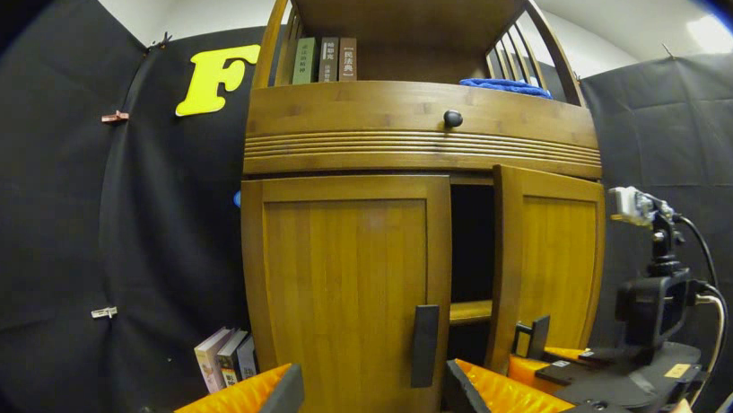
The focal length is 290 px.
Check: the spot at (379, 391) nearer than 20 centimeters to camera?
no
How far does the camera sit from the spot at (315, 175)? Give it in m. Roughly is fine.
0.37 meters
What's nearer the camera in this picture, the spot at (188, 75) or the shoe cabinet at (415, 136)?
the shoe cabinet at (415, 136)
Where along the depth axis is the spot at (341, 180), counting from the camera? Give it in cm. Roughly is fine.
36 centimeters
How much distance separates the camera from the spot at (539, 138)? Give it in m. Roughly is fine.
0.37 meters
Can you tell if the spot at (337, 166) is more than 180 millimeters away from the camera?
yes
